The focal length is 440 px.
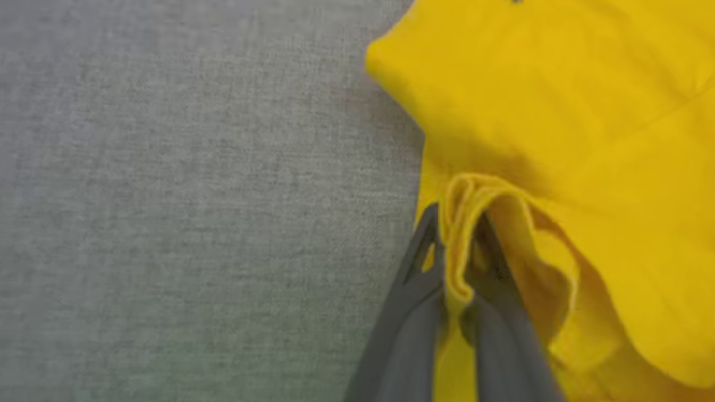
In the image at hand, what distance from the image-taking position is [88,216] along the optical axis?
12.0 cm

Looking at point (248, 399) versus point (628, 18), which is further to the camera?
point (628, 18)

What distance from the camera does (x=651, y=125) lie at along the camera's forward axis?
13.0 centimetres

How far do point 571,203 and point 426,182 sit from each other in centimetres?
4.3

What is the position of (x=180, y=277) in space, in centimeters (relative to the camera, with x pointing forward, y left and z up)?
(11.5, 4.2, -1.8)

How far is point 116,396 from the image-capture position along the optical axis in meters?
0.106

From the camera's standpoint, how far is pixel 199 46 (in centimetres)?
13.9

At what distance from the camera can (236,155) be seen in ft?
0.414

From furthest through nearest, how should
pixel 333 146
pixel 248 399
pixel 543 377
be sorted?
pixel 333 146 > pixel 248 399 > pixel 543 377

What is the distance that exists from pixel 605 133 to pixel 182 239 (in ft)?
0.415

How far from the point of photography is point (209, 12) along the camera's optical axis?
145mm

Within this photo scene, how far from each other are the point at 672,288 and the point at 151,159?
0.478ft

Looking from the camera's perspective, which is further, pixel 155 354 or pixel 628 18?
pixel 628 18

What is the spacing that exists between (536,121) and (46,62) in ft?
0.470

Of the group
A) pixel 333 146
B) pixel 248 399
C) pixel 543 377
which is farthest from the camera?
pixel 333 146

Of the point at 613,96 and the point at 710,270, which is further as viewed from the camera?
the point at 613,96

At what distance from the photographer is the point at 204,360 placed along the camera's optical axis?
10.8cm

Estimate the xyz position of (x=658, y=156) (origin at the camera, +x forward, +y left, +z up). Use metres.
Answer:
(0.126, -0.097, 0.014)

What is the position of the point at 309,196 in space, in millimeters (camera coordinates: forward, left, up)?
(122, 12, 1)

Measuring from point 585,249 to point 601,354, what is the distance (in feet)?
0.090

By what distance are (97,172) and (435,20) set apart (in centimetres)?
10.7

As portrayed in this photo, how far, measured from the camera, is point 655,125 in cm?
13.0

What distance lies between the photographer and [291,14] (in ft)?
0.479
